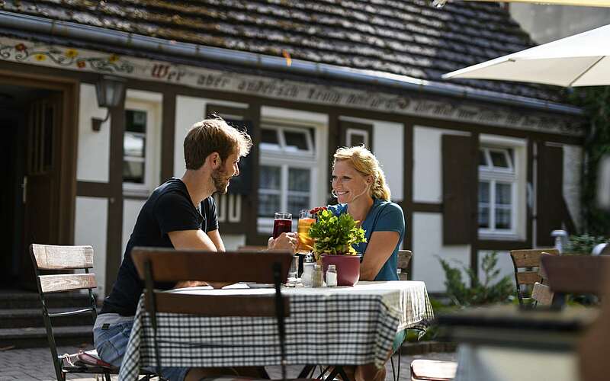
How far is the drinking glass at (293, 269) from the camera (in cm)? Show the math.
Endpoints: (296, 255), (292, 283)
Actual size ≈ 13.3 cm
Size in pixels = √((296 - 292)² + (283 - 255)²) = 28 px
Focal length ≈ 850 px
Depth = focal length × actual size / size in pixels = 850 × 13.3 / 28 = 403.8 cm
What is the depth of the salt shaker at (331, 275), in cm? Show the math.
Endpoints: (331, 264), (331, 286)
Actual size ≈ 9.7 cm
Size in pixels = 286 - 264 = 22 px
Depth = focal length × actual size / size in pixels = 850 × 9.7 / 22 = 374.8 cm
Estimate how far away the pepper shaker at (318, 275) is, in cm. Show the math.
Endpoints: (318, 264), (318, 287)
Actual size ≈ 9.9 cm
Size in pixels = 287 - 264 = 23 px
Depth = focal length × actual size / size in pixels = 850 × 9.9 / 23 = 365.9 cm
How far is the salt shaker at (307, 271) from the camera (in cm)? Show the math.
Endpoints: (310, 252), (305, 286)
Actual size ≈ 15.0 cm
Size in pixels = √((310 - 305)² + (286 - 252)²) = 34 px
Depth = focal length × actual size / size in pixels = 850 × 15.0 / 34 = 375.0 cm
